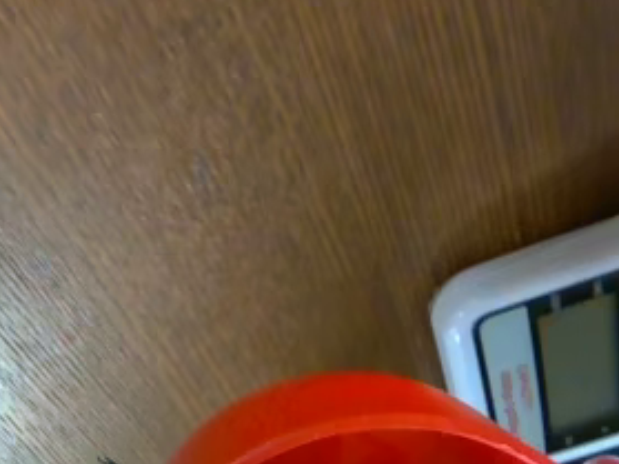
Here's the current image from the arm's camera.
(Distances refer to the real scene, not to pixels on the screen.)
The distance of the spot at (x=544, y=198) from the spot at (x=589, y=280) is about 0.024 m.
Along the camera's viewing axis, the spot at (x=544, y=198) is 0.204 m out.
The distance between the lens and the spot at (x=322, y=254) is 0.187 m.
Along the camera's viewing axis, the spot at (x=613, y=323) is 0.208 m out.
